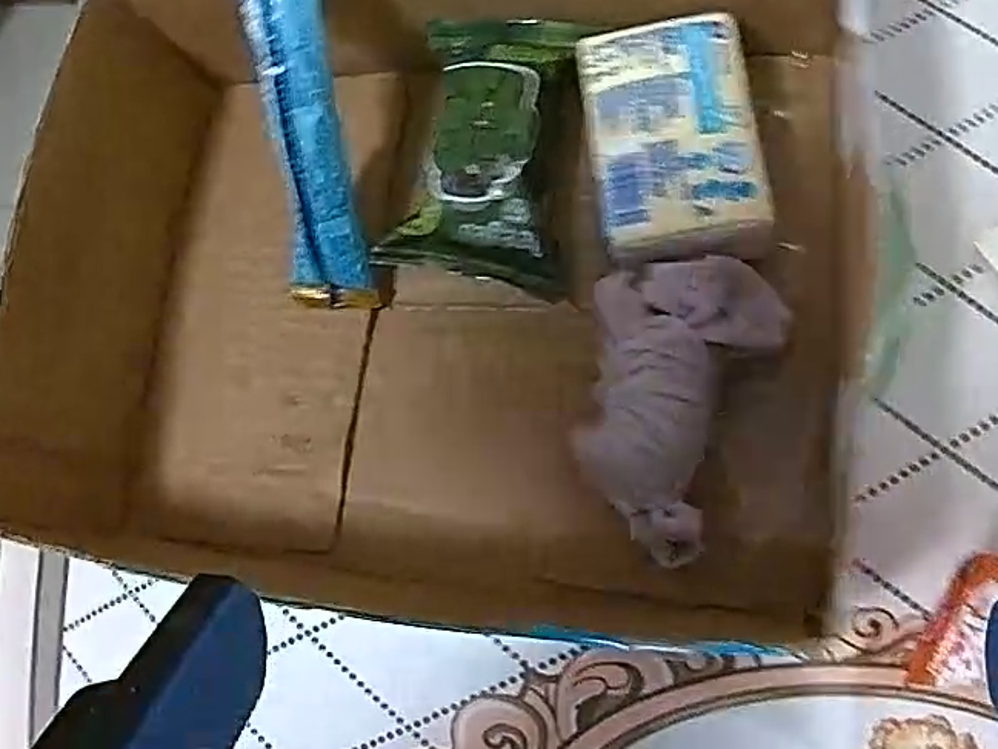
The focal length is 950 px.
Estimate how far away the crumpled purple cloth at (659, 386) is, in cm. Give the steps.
Physical span ≈ 9.7 cm
Edge pixels: (611, 508), (713, 254)
Span in the image = √((713 - 611)² + (508 - 254)²) = 274 px
Depth = focal length · physical span / span in the image = 950 · 9.7 / 274 = 33.6 cm
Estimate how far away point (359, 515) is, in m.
0.380
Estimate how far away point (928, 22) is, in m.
0.395
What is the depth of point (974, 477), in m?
0.345
